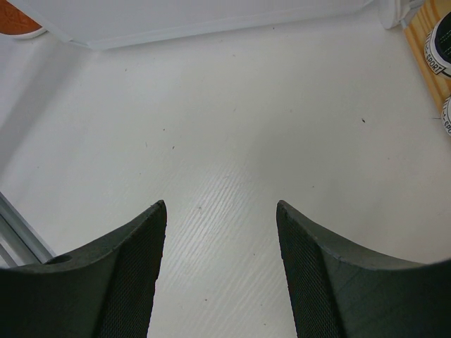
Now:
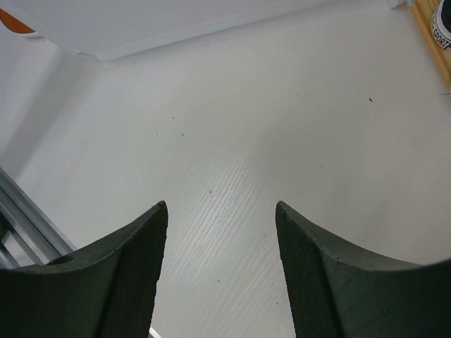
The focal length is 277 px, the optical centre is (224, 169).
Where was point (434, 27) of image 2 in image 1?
[427, 52]
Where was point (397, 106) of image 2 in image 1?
[390, 128]
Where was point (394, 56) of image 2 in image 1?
[388, 77]
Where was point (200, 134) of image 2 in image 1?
[191, 147]
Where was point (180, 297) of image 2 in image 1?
[166, 314]
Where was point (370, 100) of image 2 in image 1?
[363, 120]
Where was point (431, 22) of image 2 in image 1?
[425, 47]
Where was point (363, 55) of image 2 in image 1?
[357, 75]
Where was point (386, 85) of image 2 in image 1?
[379, 106]
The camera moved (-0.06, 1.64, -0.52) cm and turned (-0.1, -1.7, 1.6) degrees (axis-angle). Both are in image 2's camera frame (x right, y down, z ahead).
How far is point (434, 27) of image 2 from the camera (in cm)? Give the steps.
In image 1: (427, 52)
Lens distortion: small
Without the rotation = (427, 52) rotated by (0.1, 1.7, -1.6) degrees = (437, 43)
Disparity in y = 43 - 27 = 16 px
Pixels from centre = 43 - 169 = -126 px
Depth = (focal length × move down - pixels from centre × move ahead) / disparity = (277 × 1.64 - (-126) × (-0.52)) / 16 = (454.28 - 65.52) / 16 = 388.76 / 16 = 24.3 cm
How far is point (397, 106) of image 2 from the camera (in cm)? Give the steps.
In image 1: (390, 128)
Lens distortion: small
Without the rotation = (390, 128) rotated by (0.1, 1.7, -1.6) degrees = (400, 122)
Disparity in y = 122 - 106 = 16 px
Pixels from centre = 122 - 169 = -47 px
Depth = (focal length × move down - pixels from centre × move ahead) / disparity = (277 × 1.64 - (-47) × (-0.52)) / 16 = (454.28 - 24.44) / 16 = 429.84 / 16 = 26.9 cm
